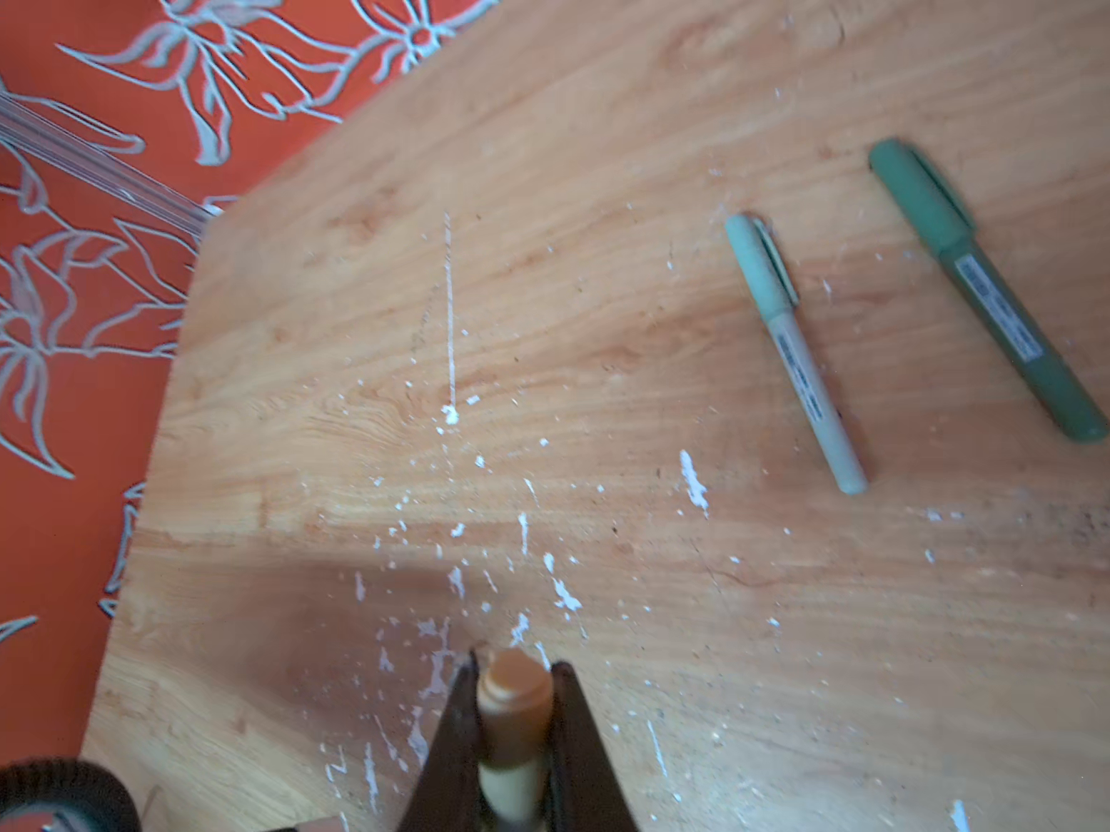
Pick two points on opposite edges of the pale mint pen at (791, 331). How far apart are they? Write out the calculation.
True size ~ 13.6 cm
Opposite edges: (738, 214), (863, 491)
Size in the image = sqrt((863 - 738)**2 + (491 - 214)**2) = 304 px
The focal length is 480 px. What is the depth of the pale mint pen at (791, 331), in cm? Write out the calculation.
Depth = focal length * true size / size in the image = 480 * 13.6 / 304 = 21.5 cm
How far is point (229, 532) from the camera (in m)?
0.494
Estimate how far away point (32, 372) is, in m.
0.613
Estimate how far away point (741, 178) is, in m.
0.261
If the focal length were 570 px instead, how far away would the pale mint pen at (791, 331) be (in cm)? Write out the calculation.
Depth = focal length * true size / size in the image = 570 * 13.6 / 304 = 25.5 cm
